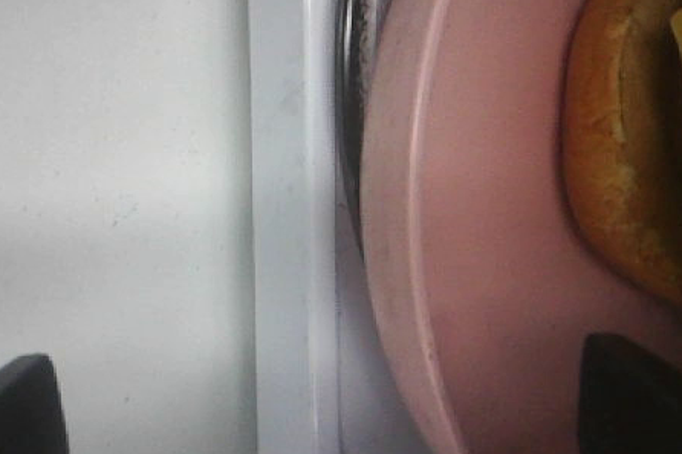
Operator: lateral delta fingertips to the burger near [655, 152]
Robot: 8.6 cm to the right, more or less.
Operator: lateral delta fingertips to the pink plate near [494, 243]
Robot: 5.0 cm to the right, more or less.
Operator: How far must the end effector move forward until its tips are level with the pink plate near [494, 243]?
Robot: About 8.2 cm, forward only.
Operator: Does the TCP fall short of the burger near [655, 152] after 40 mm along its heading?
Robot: yep
